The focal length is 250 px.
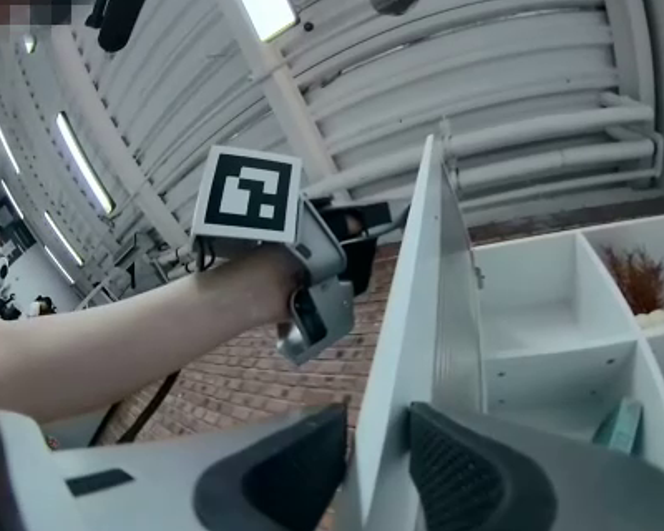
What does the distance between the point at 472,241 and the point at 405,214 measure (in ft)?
3.45

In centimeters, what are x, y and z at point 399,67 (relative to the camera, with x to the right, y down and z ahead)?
(32.3, -108.3, 113.0)

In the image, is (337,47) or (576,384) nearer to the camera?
(576,384)

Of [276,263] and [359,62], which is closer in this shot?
[276,263]

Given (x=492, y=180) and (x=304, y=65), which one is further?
(x=304, y=65)

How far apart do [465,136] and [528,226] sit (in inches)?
20.52

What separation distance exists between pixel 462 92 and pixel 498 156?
40.7 centimetres

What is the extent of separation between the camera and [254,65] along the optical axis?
1.19m

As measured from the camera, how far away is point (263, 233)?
15.6 centimetres

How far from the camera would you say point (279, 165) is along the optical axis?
166 millimetres

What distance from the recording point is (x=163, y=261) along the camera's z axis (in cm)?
256.2

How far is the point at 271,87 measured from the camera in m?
1.26

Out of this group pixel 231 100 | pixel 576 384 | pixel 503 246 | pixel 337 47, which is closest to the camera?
pixel 576 384

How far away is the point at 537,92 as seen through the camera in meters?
0.90

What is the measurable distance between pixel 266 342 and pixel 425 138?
142.1 cm

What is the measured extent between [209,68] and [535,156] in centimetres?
208.7

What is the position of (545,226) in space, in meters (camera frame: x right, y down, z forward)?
(0.979, -0.196, 0.906)

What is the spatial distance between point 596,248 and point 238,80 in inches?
81.35

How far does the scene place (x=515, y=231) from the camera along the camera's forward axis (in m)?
0.98

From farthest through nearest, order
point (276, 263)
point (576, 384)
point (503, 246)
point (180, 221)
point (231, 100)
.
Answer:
point (180, 221) → point (231, 100) → point (503, 246) → point (576, 384) → point (276, 263)

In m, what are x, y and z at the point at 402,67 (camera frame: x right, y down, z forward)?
(0.340, -1.081, 1.124)

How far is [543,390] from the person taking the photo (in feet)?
1.13

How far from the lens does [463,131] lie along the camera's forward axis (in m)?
1.21
